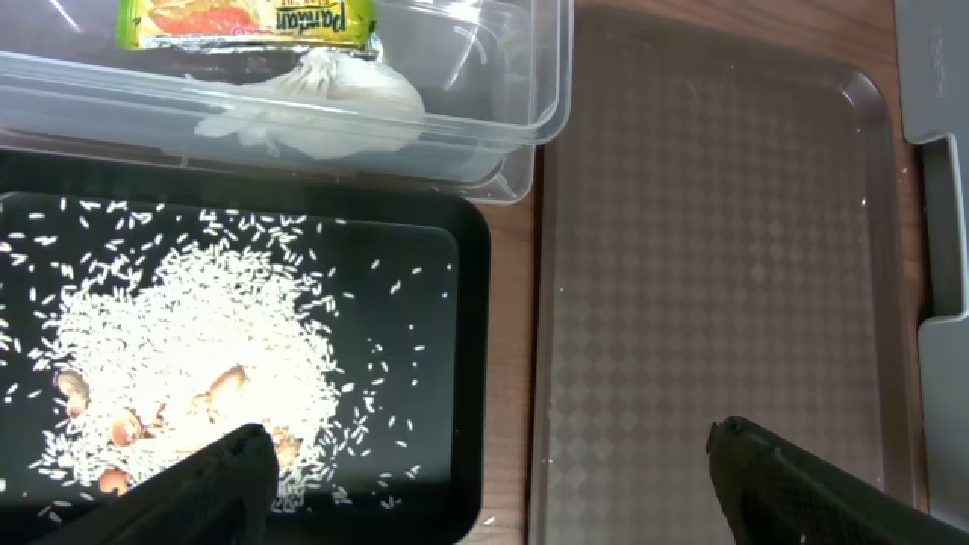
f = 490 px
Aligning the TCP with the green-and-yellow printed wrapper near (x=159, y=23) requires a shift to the left.
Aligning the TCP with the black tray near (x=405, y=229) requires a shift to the left.
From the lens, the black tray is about 304 millimetres away.
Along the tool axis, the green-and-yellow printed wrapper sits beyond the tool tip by 225 millimetres.
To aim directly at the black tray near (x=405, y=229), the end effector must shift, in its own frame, down.
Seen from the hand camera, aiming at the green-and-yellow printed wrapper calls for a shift up.
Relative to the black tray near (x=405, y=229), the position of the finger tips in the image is lower.
